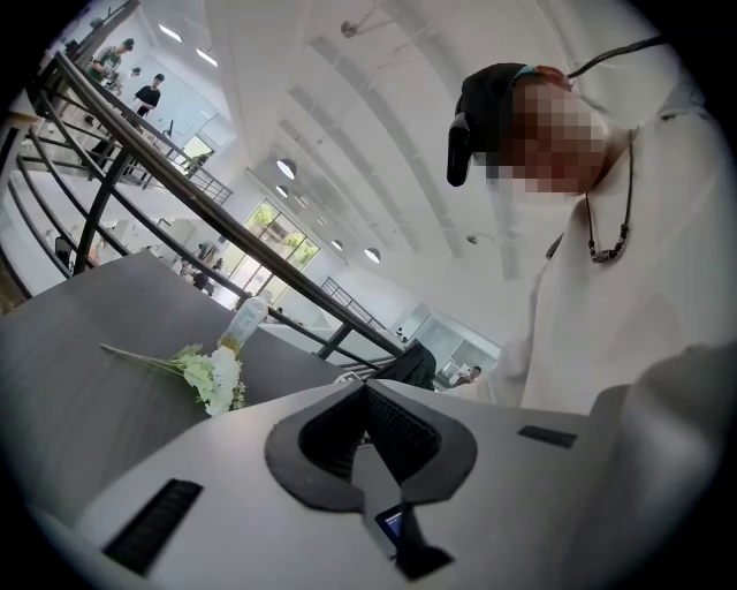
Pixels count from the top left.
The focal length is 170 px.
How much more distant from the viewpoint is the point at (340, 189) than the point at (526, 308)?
1.77 meters

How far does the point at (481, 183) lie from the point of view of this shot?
2.12 meters

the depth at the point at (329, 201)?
5.58 meters

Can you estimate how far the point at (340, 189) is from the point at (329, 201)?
1.22 meters

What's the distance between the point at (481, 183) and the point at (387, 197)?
2.43 meters

